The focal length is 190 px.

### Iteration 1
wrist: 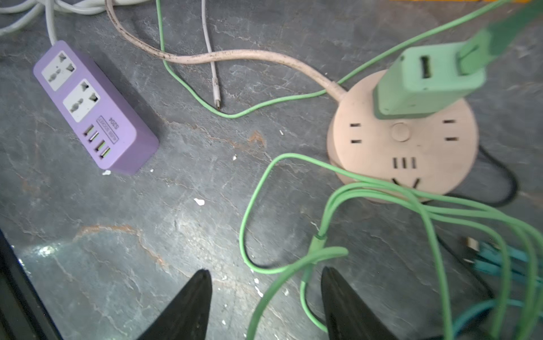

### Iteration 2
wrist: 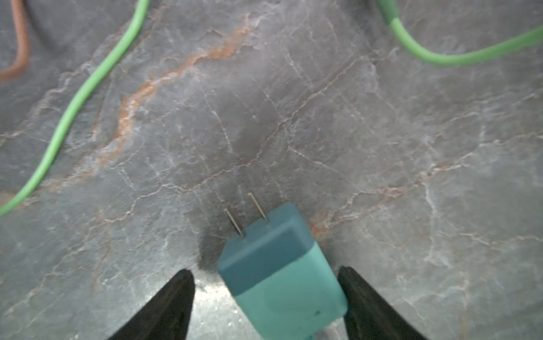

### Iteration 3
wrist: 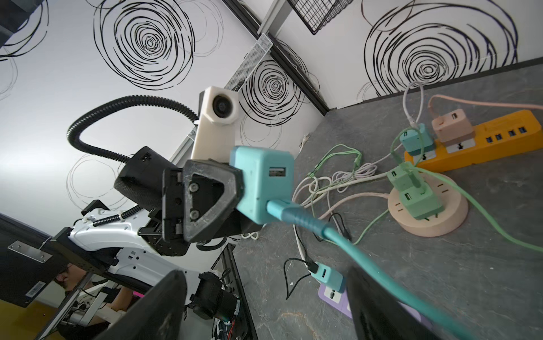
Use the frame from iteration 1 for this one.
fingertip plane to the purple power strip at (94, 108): 13.6 cm.
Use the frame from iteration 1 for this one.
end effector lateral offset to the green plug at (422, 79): 8.9 cm right.
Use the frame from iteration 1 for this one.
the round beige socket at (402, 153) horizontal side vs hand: Right.
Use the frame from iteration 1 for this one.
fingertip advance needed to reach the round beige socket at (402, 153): 6.9 cm.
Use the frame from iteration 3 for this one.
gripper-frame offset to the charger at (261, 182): 0.0 cm left / 3.5 cm up / 2.6 cm forward.
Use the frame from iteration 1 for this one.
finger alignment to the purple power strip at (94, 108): 17.0 cm left / 5.2 cm up.
